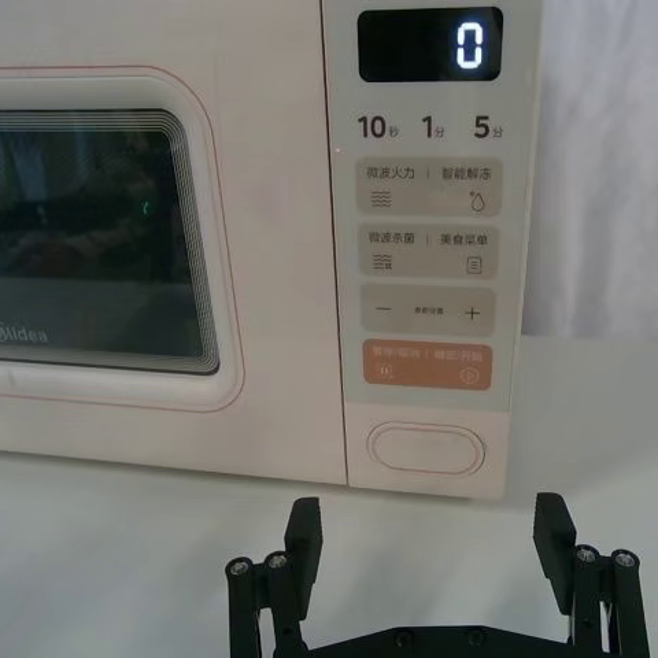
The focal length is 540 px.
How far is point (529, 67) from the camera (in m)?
0.19
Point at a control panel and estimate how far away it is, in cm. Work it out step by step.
Location: (429, 262)
Edge pixels: (336, 248), (525, 248)
Size in the image = 525 − 336 = 189 px
True size ≈ 7.9 cm
Distance = focal length × true size / size in the image = 540 × 7.9 / 189 = 22.6 cm
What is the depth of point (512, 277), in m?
0.23
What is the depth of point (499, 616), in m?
0.23
